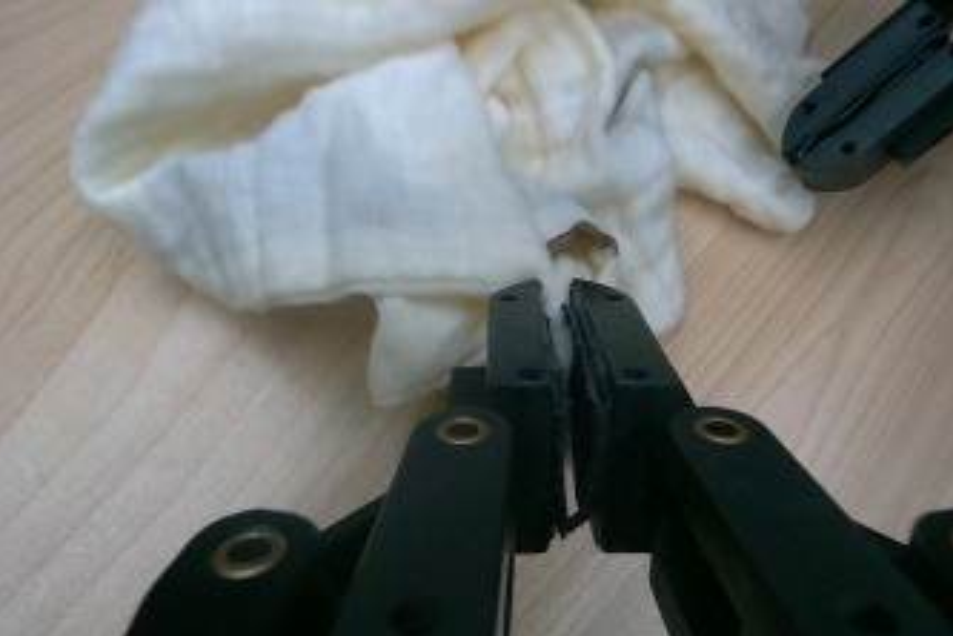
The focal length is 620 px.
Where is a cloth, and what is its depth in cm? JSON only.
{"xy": [407, 150], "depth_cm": 11.8}
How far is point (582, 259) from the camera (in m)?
0.127
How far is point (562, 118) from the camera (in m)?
0.137
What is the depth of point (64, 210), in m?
0.145
